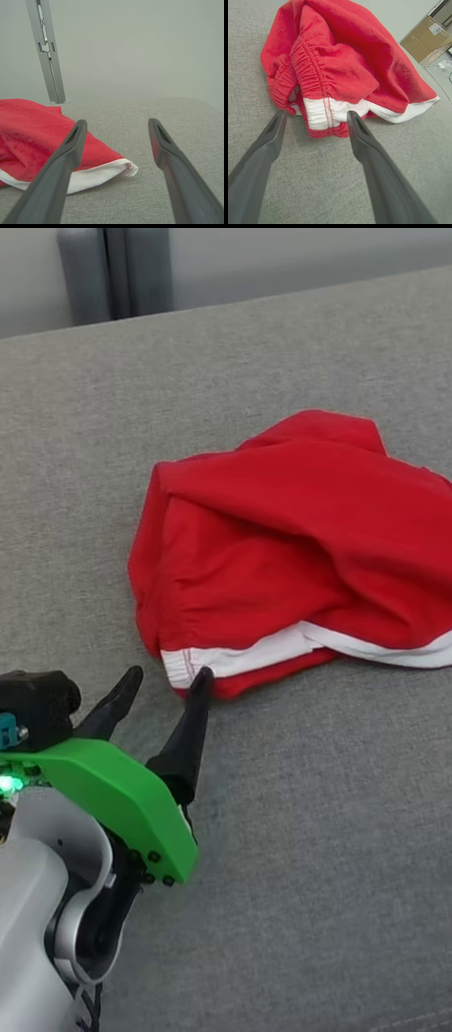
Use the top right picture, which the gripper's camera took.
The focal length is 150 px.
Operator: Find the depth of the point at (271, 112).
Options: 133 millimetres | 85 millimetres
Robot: 133 millimetres
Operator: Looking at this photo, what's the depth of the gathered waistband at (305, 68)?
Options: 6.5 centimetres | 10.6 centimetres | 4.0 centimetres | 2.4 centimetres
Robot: 10.6 centimetres
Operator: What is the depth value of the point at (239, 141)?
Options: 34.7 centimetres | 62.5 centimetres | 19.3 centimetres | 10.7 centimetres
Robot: 10.7 centimetres
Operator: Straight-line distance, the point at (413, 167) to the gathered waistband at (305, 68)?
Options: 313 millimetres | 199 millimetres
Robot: 199 millimetres
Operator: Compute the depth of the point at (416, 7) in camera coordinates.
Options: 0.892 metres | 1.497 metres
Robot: 0.892 metres
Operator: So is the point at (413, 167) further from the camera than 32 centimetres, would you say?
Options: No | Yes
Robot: No
